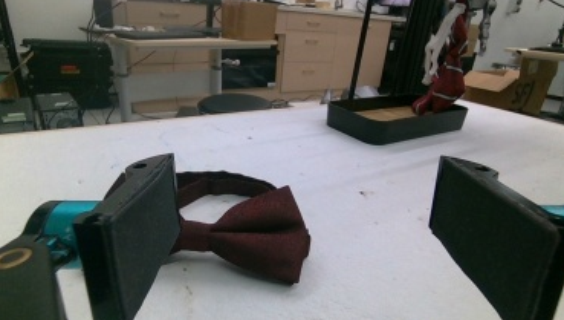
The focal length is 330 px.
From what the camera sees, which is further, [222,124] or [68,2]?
[68,2]

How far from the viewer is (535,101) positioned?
7.289ft

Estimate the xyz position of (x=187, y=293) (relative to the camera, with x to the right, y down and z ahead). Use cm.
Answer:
(-4.9, 6.9, 17.0)

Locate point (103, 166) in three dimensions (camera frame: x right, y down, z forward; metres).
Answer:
(-0.159, 0.005, 0.290)

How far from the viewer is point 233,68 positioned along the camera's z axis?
2.742 meters

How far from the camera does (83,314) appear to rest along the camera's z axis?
15.0 cm

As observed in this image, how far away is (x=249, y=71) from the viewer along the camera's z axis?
2.824 meters

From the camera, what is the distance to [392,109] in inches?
20.54

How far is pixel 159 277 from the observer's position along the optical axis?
0.177 m

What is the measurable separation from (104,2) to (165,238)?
1.788 meters

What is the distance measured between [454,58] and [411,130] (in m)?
0.123

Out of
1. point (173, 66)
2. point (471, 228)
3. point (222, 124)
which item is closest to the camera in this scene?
point (471, 228)

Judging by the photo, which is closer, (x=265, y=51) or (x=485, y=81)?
(x=485, y=81)

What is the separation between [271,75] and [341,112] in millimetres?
2623

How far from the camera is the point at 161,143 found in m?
0.348

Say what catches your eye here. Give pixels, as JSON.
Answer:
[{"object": "bow tie", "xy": [254, 228]}]

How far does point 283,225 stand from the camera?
0.632 feet

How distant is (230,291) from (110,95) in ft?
8.526
